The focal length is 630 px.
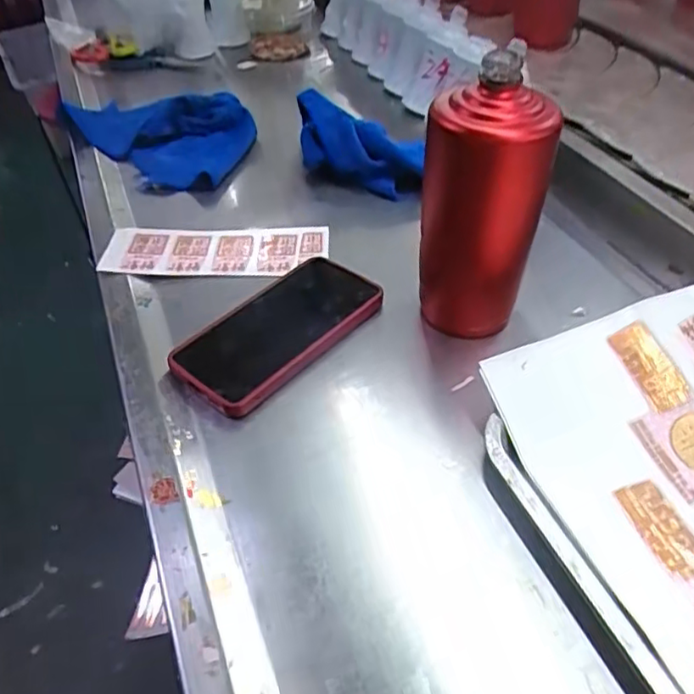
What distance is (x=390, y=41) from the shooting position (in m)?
0.872

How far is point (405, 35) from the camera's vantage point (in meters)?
0.842

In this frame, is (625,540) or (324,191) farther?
(324,191)

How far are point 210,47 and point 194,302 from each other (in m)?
0.748

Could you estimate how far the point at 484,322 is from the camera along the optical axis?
1.643 ft

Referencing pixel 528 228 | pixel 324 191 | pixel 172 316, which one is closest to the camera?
pixel 528 228

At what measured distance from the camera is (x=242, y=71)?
1.013m

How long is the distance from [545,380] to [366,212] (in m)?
0.333

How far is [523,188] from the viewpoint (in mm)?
428

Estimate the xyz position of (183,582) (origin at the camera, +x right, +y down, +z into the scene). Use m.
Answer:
(-0.091, 0.131, 0.352)

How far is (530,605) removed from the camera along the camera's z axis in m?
0.343

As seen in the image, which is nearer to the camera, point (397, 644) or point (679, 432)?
point (397, 644)

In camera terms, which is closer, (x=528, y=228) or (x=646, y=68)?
(x=528, y=228)

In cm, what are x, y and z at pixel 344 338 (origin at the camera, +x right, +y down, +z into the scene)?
(-0.2, -0.7, 49.1)

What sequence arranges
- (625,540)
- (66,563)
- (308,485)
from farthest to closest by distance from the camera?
1. (66,563)
2. (308,485)
3. (625,540)

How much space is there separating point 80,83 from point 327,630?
3.016 ft

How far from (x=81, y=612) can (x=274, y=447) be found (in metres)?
0.836

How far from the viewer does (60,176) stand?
1.685 m

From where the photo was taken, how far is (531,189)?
1.415 feet

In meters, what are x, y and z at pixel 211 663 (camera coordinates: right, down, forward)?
(-0.069, 0.161, 0.322)

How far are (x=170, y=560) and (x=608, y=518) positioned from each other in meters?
0.258

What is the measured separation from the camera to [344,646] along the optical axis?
331 millimetres

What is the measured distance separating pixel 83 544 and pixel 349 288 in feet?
2.915
